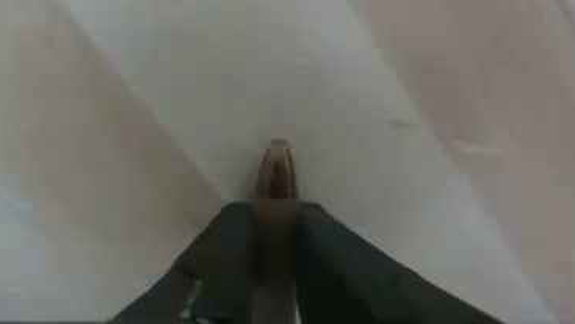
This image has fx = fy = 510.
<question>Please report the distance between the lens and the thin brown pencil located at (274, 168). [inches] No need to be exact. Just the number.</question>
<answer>4</answer>
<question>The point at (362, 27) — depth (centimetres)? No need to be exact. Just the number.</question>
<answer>9</answer>
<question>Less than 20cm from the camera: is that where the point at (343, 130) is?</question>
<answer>yes</answer>
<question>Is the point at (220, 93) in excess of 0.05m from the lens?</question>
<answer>yes</answer>
